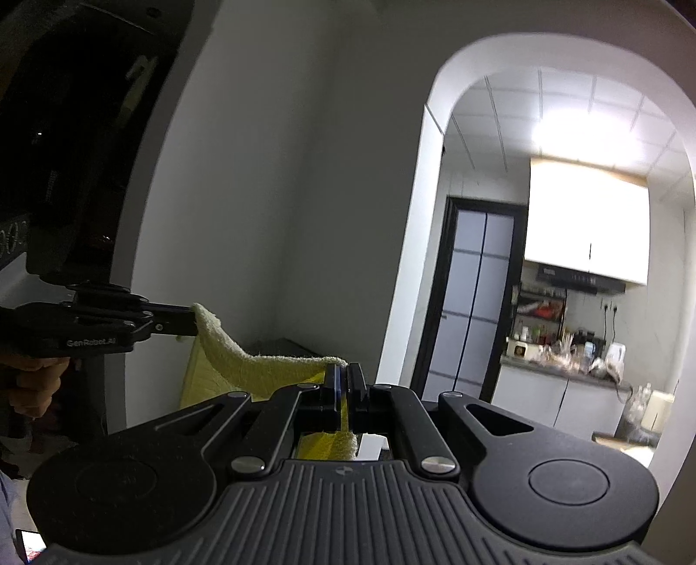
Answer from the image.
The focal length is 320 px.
Operator: Estimate the distance from the camera to pixel x=385, y=81. Answer in feet. Round it.
Robot: 4
Operator: Estimate the distance from the camera to pixel x=606, y=174. Answer in feet. Round it.
Robot: 5
Operator: Estimate the distance from the camera to pixel x=587, y=337. Answer in feet. Round it.
Robot: 6
Operator: Estimate the distance from the camera to pixel x=544, y=138. Answer in feet. Round it.
Robot: 6
Operator: Estimate the distance from the camera to pixel x=579, y=320. Answer in feet. Round it.
Robot: 7
